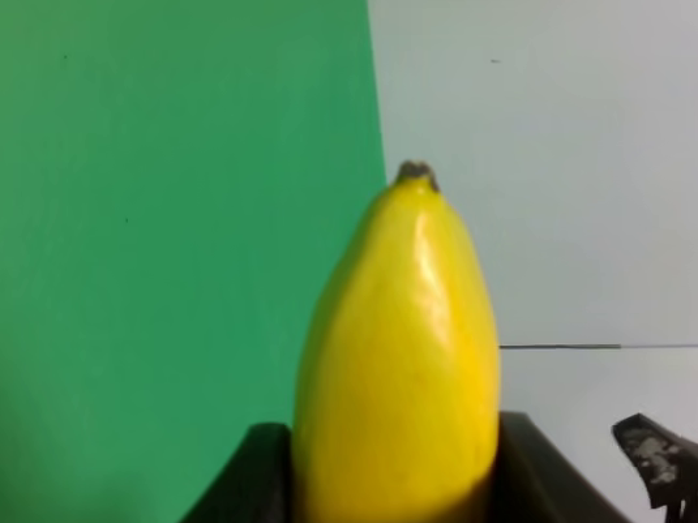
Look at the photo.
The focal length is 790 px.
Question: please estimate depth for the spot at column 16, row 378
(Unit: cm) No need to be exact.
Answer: 31

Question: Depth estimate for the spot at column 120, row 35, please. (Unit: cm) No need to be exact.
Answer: 39

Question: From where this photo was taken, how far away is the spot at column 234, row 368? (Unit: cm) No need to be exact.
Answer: 46

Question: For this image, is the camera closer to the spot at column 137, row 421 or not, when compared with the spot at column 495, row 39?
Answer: Yes

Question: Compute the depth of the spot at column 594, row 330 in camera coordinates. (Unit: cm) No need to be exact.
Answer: 69

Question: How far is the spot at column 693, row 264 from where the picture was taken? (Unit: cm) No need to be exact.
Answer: 65

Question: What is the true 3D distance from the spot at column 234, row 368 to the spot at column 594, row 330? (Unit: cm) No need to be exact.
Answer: 36

